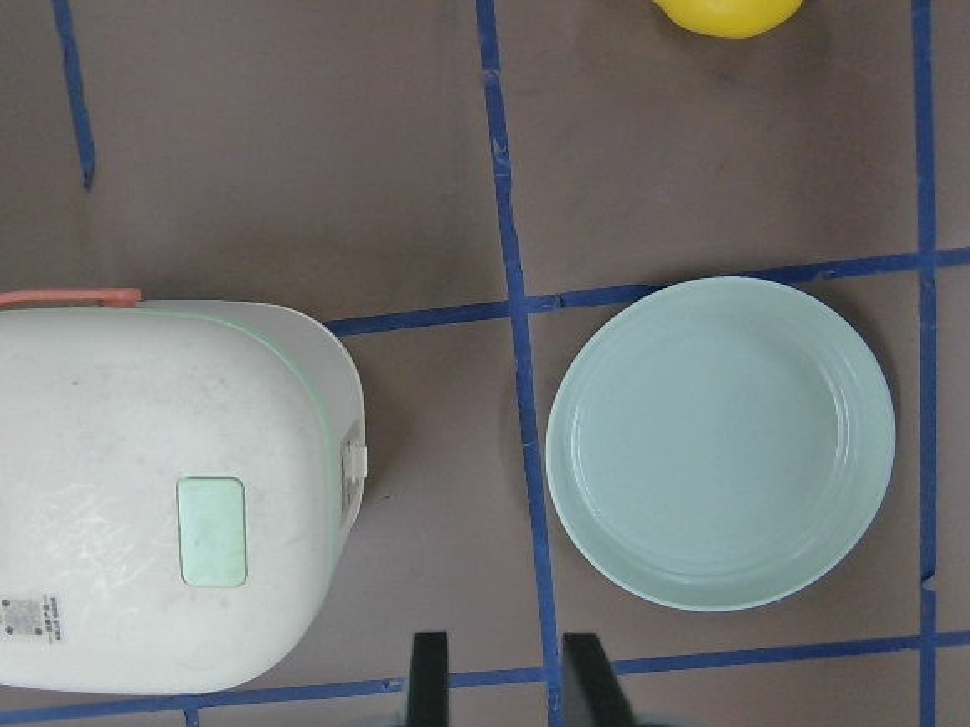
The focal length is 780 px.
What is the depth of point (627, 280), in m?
0.463
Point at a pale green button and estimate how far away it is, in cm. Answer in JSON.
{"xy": [210, 501], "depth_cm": 30.1}
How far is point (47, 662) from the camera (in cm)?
31.9
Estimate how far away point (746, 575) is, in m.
0.478
